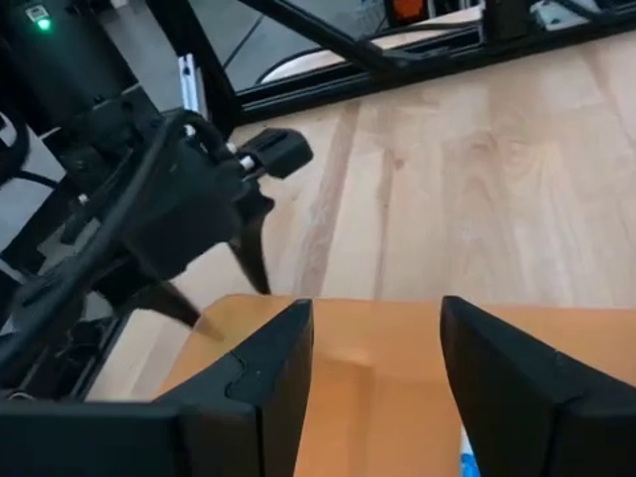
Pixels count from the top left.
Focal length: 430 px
Estimate how far pixel <11, 202> lies from pixel <321, 420> in the physical scene.
Answer: about 247.0 centimetres
Along the viewing direction, how far away is pixel <11, 202>?
Answer: about 216.9 centimetres
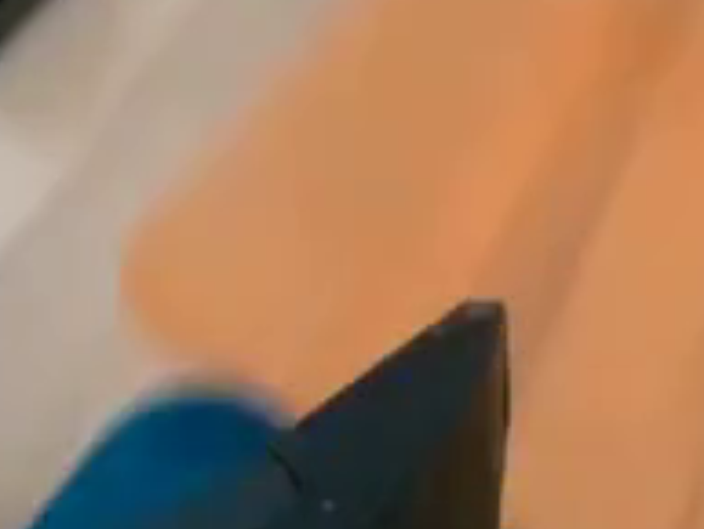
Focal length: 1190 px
Estimate how far pixel <238, 352> lies from pixel <366, 293> in the physical scene.
Answer: about 3.3 centimetres
Along the viewing direction, how far away is pixel <392, 479>?
Answer: about 7.2 centimetres
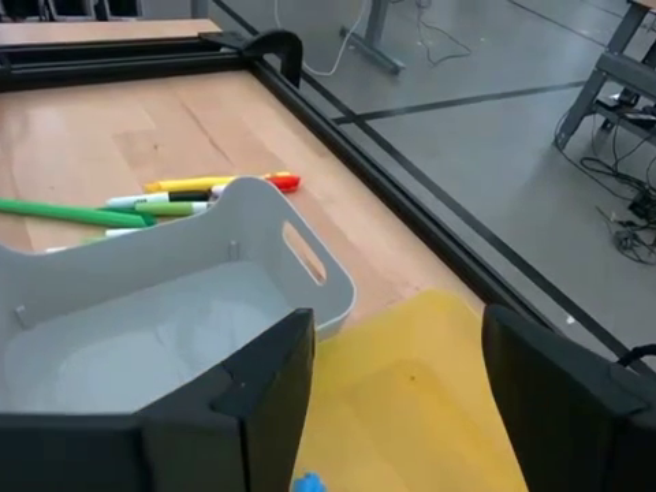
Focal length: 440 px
Estimate how far pixel <495, 115> lies from pixel <395, 21> in the physical scene.
Answer: about 142.3 centimetres
Along the viewing direction, how far away is pixel <395, 21>?
Answer: about 352.7 centimetres
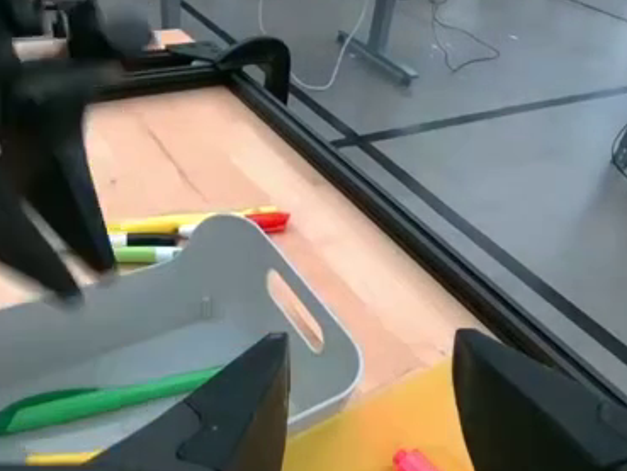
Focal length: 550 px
Estimate how far pixel <230, 164> lies from pixel <34, 373> in the physical scene.
Answer: about 26.6 centimetres
Along the viewing direction, how far away is pixel <325, 448>?
Answer: about 23.9 centimetres
